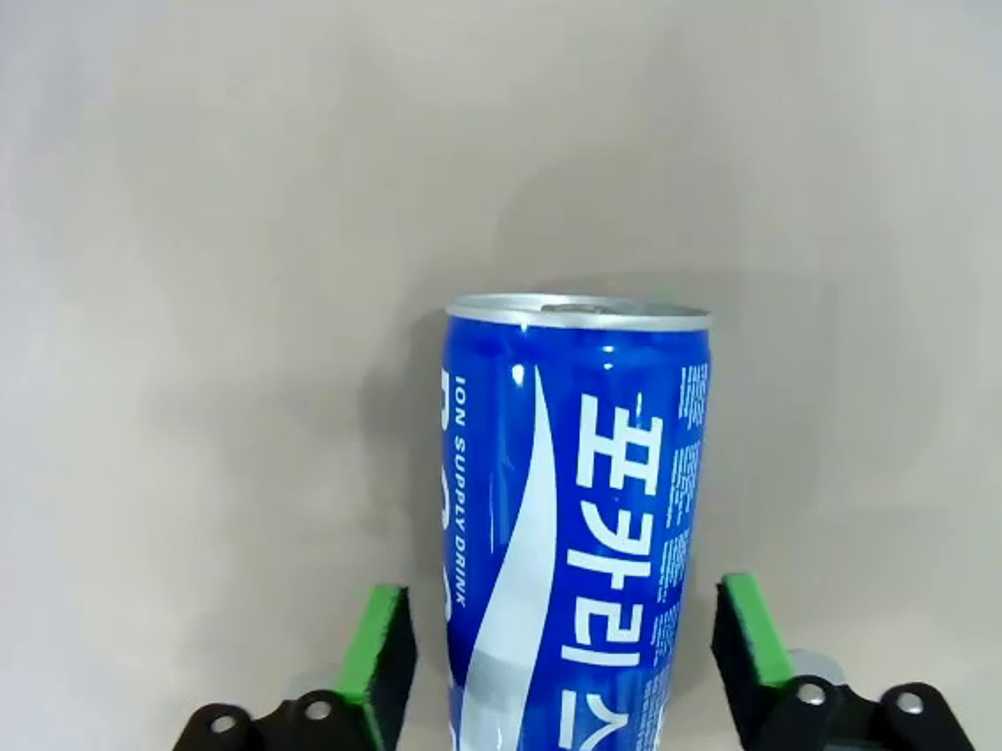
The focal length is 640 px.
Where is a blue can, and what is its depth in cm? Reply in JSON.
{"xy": [575, 394], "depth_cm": 9.8}
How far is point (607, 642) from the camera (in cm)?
11.1
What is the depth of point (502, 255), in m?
0.143
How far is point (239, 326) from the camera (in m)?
0.145
